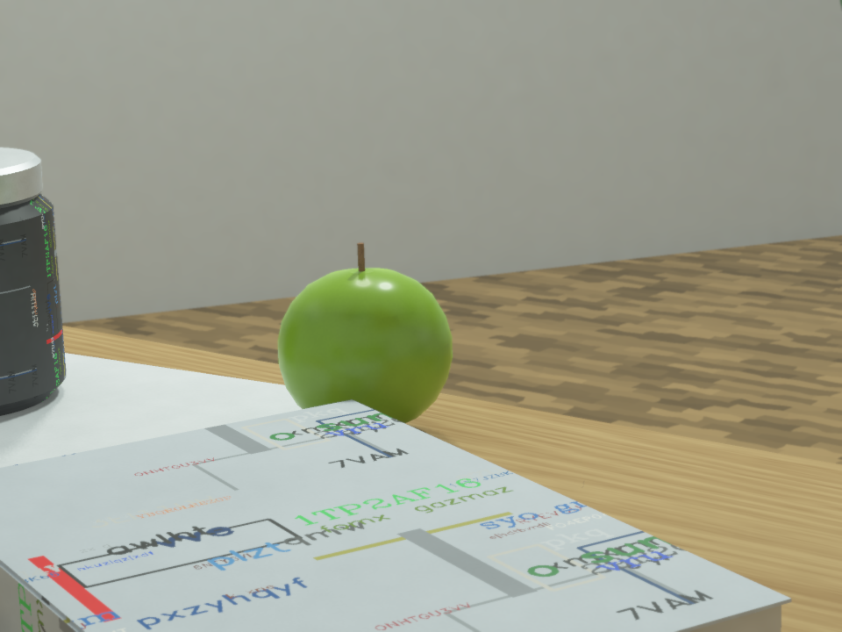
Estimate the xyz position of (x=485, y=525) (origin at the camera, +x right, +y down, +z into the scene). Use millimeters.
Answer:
(18, 59, 564)

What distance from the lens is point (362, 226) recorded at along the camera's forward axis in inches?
146.96

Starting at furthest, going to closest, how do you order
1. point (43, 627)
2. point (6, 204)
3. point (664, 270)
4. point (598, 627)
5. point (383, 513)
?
point (664, 270) > point (6, 204) > point (383, 513) > point (43, 627) > point (598, 627)

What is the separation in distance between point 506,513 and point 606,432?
0.167 metres

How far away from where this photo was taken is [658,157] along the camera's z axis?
12.840 feet

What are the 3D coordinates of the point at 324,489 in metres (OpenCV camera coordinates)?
(-0.029, 0.052, 0.600)

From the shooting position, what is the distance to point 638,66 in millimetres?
3859

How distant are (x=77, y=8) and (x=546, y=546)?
10.003 ft

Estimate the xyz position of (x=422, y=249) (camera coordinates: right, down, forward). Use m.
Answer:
(0.002, -0.125, 3.784)

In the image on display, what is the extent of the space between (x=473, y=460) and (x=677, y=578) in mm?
117

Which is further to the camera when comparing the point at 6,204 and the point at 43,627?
the point at 6,204

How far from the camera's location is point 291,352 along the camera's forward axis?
715 millimetres

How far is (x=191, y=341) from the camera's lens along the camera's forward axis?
3408mm

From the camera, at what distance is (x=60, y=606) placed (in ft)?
1.689

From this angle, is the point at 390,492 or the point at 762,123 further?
the point at 762,123

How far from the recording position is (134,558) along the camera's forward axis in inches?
21.54

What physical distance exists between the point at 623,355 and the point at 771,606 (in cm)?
273.0

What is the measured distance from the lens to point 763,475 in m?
0.679

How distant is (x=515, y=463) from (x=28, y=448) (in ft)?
0.583

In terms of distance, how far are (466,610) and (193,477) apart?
0.464 ft

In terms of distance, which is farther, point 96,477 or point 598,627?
point 96,477

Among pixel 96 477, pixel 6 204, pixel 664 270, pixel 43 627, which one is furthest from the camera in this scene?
pixel 664 270

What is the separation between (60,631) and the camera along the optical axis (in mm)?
511
